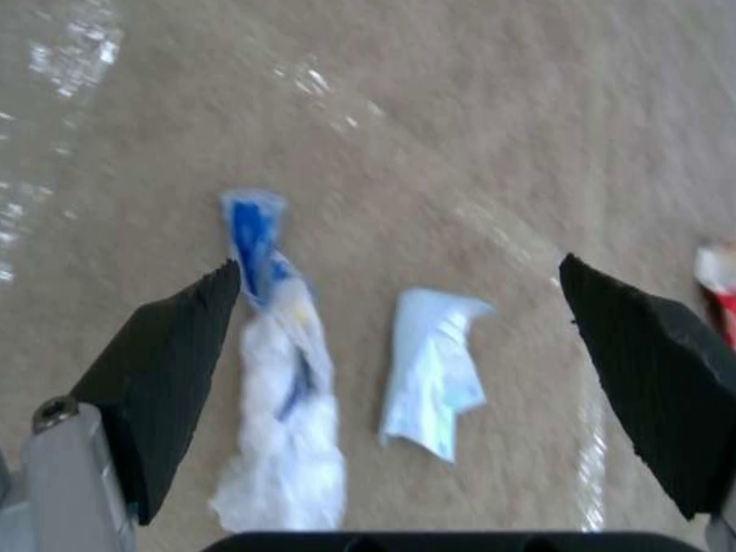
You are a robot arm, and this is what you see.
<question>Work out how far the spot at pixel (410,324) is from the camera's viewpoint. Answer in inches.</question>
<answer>13.1 in</answer>
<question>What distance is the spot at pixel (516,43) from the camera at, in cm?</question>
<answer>52.1 cm</answer>
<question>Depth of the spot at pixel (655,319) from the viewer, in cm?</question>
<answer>8.7 cm</answer>
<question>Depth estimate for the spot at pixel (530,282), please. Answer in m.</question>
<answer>0.442 m</answer>
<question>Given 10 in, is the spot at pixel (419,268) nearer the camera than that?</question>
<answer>no</answer>
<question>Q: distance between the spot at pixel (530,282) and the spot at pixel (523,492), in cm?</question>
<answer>16.8 cm</answer>
